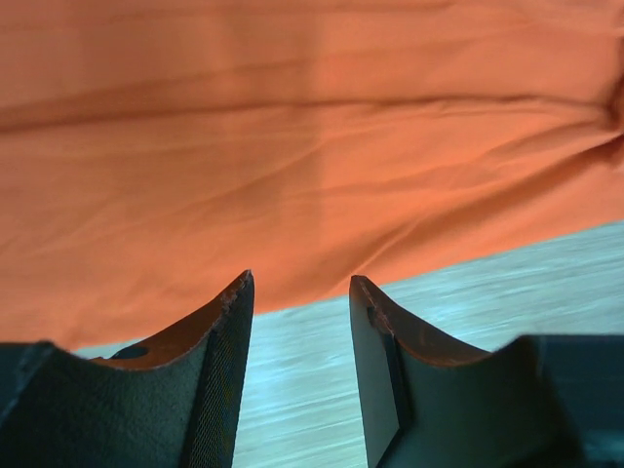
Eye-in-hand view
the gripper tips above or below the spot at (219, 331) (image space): above
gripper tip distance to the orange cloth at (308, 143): 6.7cm
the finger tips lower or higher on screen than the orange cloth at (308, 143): lower
